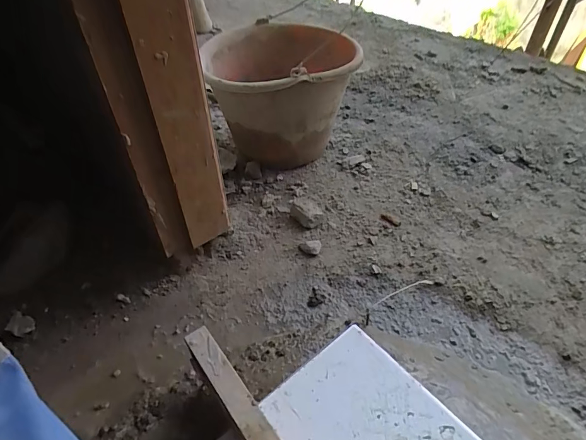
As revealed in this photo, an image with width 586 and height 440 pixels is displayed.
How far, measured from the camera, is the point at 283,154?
717 millimetres

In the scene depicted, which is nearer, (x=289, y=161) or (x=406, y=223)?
(x=406, y=223)

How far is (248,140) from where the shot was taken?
2.236 ft

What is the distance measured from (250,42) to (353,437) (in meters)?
0.655

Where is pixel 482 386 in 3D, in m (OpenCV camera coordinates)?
(0.215, 0.188, 0.445)

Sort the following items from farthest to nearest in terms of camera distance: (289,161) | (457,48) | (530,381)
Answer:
(457,48) → (289,161) → (530,381)

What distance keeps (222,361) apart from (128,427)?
146 millimetres

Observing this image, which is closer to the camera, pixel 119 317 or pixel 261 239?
pixel 119 317

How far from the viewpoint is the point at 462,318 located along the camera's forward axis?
52.4cm

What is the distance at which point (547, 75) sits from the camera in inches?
39.35

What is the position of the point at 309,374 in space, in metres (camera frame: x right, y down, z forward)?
(0.018, 0.171, 0.435)

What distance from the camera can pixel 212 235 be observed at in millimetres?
558

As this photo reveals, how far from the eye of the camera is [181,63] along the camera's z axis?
0.395m

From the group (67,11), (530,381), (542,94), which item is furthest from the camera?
(542,94)

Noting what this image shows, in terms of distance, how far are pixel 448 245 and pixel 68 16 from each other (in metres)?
0.569

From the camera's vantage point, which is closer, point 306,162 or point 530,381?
point 530,381

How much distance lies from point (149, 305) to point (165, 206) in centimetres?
15.6

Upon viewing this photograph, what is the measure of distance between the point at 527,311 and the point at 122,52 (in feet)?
1.877

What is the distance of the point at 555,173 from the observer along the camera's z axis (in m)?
0.736

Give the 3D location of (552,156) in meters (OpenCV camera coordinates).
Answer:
(0.512, -0.126, 0.775)

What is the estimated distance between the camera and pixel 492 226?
64.2 centimetres

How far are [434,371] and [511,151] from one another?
20.89 inches

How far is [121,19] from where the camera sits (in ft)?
1.142
